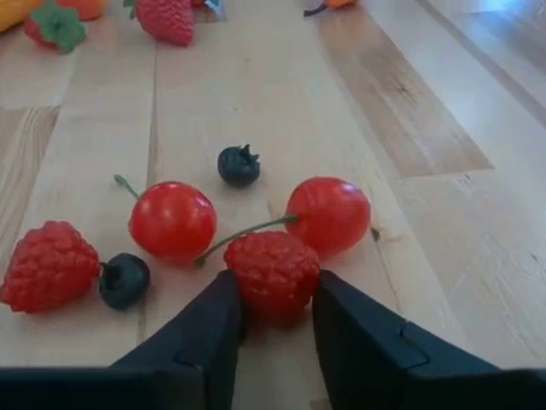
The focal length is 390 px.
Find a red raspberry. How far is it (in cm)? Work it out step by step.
Pixel: (53, 270)
Endpoints: (11, 307), (81, 238)
Span in the image = sqrt((81 - 11)^2 + (307 - 238)^2) = 98 px
Actual span ≈ 2.6 cm
Depth = focal length * actual span / span in the image = 390 * 2.6 / 98 = 10.3 cm
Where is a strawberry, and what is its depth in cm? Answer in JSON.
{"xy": [53, 25], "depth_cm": 21.4}
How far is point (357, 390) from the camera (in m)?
0.07
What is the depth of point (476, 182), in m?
0.14
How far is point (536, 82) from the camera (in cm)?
18.8
